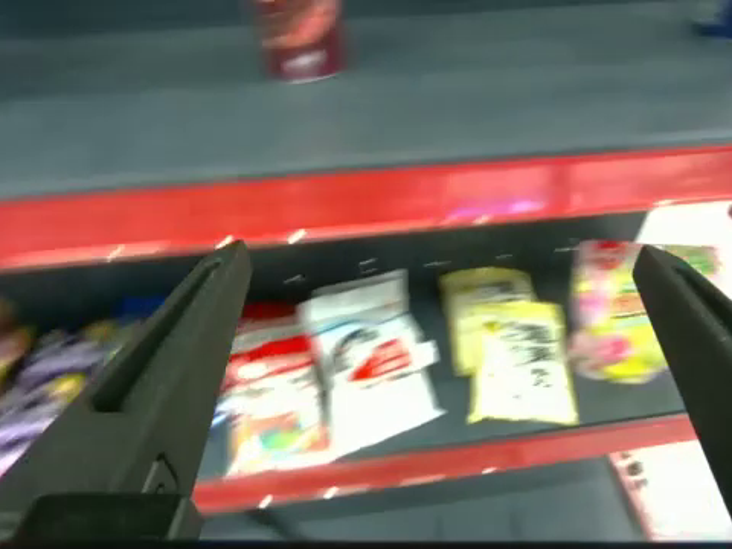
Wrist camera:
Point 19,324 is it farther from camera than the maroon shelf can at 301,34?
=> yes
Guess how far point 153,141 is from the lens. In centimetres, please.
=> 36.5 cm
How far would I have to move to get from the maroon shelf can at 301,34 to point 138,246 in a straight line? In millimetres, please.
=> 207 mm
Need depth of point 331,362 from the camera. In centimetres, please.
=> 66.3 cm
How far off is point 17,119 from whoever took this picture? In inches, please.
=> 16.1 in
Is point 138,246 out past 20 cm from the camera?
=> yes
